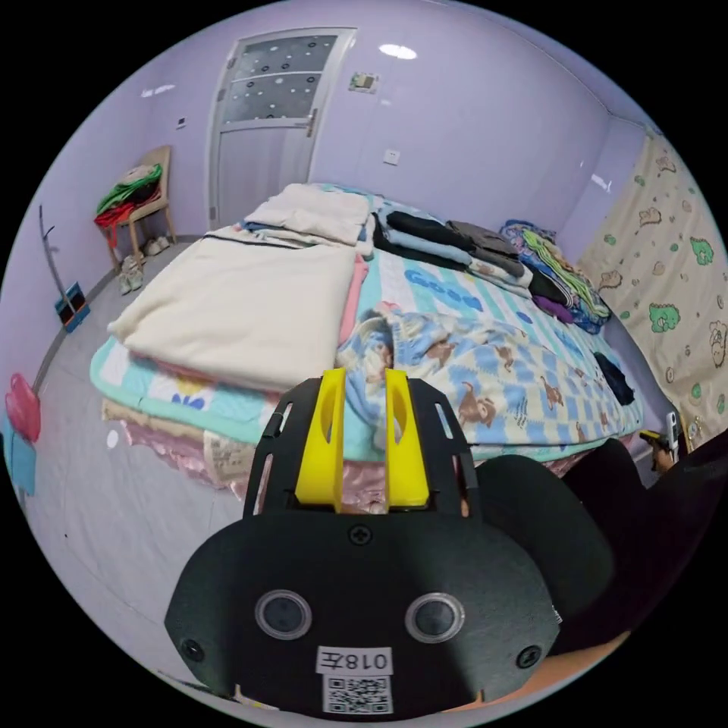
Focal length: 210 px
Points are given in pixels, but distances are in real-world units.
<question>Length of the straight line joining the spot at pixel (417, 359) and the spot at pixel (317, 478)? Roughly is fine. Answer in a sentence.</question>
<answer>I'd say 28 centimetres.</answer>
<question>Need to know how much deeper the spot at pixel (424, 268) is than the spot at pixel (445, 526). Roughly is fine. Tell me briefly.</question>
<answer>Roughly 61 centimetres.</answer>
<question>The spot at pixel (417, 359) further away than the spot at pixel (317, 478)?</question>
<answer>yep</answer>
